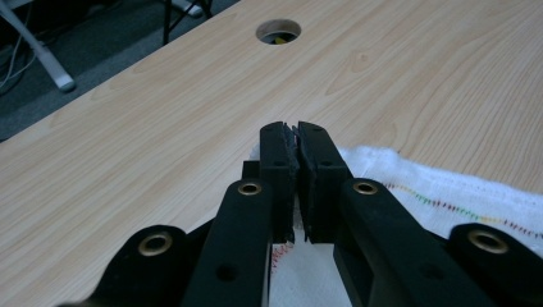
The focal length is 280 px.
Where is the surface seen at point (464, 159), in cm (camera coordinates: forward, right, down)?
(19.6, 13.7, 0.4)

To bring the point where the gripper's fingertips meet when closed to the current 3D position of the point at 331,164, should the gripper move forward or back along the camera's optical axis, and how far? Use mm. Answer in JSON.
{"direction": "back", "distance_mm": 25}

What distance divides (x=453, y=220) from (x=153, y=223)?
194 mm

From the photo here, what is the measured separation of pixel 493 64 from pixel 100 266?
0.351 meters

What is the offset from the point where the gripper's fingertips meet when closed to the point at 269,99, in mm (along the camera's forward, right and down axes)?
(138, -7, -44)

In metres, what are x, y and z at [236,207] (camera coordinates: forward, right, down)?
(0.069, -0.009, 0.013)

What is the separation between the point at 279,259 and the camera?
0.547ft

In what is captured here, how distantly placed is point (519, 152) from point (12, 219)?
0.364 m

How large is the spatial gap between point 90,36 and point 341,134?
6.215 ft

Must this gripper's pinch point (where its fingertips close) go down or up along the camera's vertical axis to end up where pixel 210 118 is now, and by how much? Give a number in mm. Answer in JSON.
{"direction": "up", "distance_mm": 26}

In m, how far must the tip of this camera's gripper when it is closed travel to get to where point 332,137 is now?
0.116

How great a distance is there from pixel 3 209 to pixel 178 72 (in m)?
0.178

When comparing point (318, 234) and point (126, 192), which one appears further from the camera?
point (126, 192)

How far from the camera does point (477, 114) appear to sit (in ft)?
0.713

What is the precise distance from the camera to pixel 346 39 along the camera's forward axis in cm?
28.7

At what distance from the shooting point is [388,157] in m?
0.190

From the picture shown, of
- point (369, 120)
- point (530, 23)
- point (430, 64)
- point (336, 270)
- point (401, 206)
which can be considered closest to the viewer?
point (401, 206)

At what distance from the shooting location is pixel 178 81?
270 mm

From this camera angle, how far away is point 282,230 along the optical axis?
86 mm

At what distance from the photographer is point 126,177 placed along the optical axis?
0.210 m

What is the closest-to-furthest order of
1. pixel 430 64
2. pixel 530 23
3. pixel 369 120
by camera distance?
pixel 369 120
pixel 430 64
pixel 530 23

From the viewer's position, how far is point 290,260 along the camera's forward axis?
166mm

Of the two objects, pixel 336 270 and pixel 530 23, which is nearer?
pixel 336 270

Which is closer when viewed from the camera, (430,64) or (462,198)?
(462,198)

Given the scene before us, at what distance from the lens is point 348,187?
77mm

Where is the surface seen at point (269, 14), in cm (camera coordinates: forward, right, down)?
(32.6, -0.2, -16.4)
